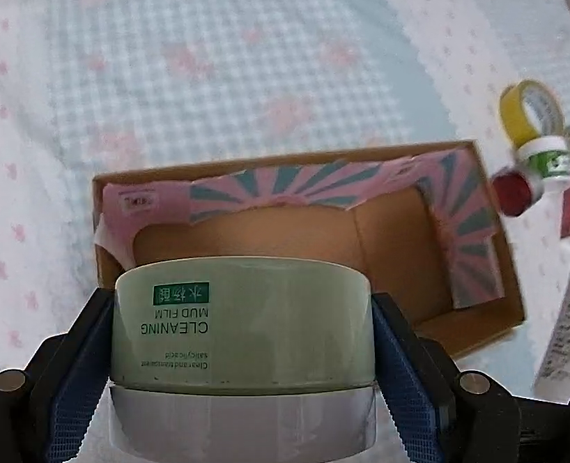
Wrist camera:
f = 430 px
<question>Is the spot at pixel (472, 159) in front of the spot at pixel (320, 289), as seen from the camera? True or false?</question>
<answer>False</answer>
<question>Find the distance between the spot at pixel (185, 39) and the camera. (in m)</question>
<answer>0.389 m</answer>
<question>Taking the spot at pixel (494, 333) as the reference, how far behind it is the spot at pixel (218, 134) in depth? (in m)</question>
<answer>0.068 m</answer>
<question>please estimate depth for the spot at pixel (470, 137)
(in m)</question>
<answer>0.457 m</answer>
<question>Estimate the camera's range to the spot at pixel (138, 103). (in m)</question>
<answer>0.363 m</answer>
